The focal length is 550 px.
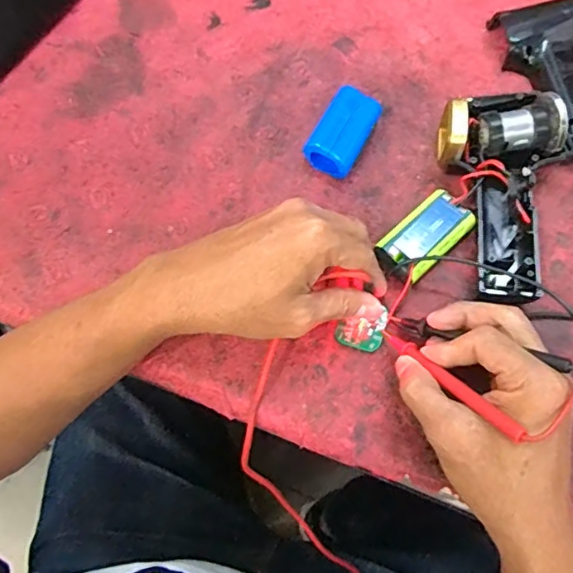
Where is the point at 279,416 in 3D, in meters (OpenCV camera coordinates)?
(-0.004, 0.081, 0.342)

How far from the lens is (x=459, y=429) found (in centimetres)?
28.7

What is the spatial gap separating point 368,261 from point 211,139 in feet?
0.579

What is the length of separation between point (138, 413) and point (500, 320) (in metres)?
0.430

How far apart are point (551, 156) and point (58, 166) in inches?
13.96

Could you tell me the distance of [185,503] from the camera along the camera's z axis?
0.568 metres

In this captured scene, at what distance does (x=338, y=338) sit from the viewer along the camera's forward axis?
361mm

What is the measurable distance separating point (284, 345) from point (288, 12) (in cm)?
28.9

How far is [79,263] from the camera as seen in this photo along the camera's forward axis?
380 mm

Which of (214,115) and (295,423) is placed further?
(214,115)

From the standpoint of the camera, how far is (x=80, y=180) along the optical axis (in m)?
0.406

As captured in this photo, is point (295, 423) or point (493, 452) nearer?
point (493, 452)

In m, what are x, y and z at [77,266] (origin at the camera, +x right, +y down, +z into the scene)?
(-0.144, -0.014, 0.380)

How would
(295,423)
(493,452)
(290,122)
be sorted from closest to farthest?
(493,452) → (295,423) → (290,122)

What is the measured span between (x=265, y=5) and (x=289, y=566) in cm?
52.1

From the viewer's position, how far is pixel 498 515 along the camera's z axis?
10.85 inches

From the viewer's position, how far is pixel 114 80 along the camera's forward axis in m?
0.443

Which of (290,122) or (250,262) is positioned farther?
(290,122)

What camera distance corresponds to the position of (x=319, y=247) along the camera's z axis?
11.48 inches

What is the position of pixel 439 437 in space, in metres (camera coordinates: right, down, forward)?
(0.081, 0.080, 0.292)

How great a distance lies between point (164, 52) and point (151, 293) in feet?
0.851

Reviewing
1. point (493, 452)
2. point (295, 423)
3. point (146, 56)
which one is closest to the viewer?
point (493, 452)

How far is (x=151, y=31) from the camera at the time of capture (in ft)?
1.533
